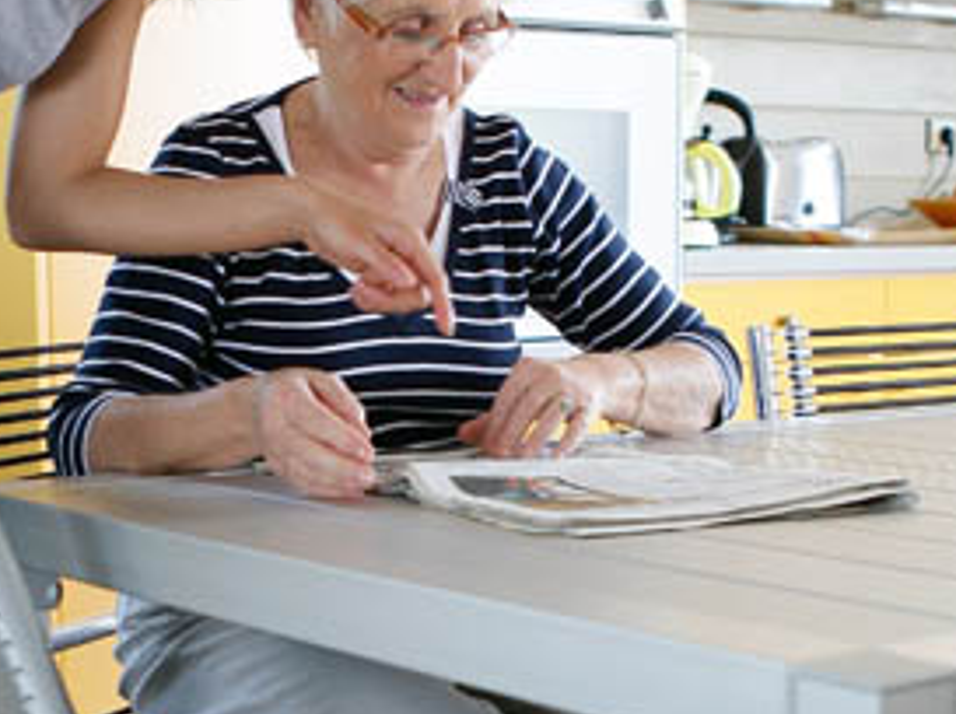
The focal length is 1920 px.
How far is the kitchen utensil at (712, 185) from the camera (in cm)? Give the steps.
Opposite edges: (712, 139), (712, 224)
Physical size ≈ 15.2 cm
Apparent size = 224 - 139 = 85 px
Distance from the camera = focal length · physical size / apparent size = 1920 · 15.2 / 85 = 343.3 cm
